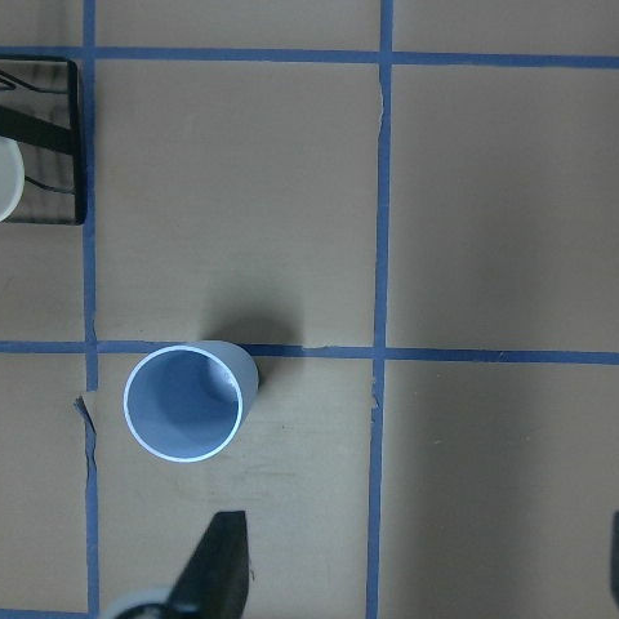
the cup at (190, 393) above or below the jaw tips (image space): Above.
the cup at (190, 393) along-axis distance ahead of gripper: 31.3 cm.
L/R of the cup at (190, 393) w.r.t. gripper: Left.
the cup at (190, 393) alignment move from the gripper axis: Left: 16.3 cm and down: 4.2 cm.
